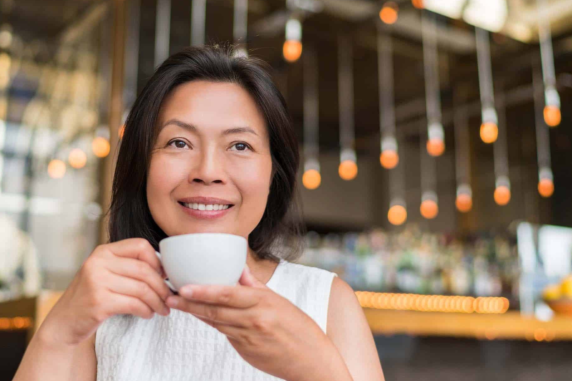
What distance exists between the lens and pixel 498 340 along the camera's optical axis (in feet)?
8.48

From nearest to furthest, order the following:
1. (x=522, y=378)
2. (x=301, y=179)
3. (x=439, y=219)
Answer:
(x=522, y=378) < (x=301, y=179) < (x=439, y=219)

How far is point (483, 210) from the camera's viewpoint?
8.31 m

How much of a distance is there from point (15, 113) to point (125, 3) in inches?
47.6

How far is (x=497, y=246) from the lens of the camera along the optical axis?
682 centimetres

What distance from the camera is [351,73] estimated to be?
6.82 meters

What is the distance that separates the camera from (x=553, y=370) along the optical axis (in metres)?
2.74

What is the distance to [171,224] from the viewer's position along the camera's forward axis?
2.93ft

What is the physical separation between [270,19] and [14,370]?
3878mm

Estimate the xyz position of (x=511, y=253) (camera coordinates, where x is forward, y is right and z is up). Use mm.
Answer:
(6836, 2317, -651)

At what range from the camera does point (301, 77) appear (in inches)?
270

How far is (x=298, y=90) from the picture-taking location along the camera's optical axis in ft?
23.9

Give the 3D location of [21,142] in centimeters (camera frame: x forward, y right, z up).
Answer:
(486, -202, 37)

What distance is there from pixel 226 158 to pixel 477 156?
8.05m

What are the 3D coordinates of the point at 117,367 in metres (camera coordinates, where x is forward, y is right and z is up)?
(0.91, -0.24, -0.25)

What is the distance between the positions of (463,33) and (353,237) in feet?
8.79

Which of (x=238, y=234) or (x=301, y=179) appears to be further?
(x=301, y=179)

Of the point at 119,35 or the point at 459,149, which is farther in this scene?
the point at 459,149

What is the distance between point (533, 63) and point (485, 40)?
1.80 ft

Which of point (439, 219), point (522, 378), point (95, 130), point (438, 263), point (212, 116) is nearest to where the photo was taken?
point (212, 116)

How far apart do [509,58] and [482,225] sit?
257cm

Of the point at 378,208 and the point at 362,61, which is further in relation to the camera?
the point at 378,208

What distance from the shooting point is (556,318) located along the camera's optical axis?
9.09 ft
